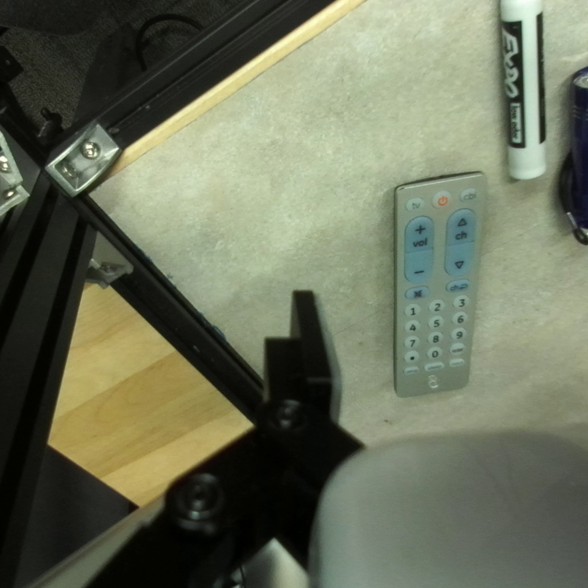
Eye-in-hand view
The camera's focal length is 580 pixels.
> If someone blew on the remote from the side facing the middle of the photo, which way would it drift in the image, left or right?
right
> If you push the remote toward the centre of the photo, on which side of it are you, left or right?
right
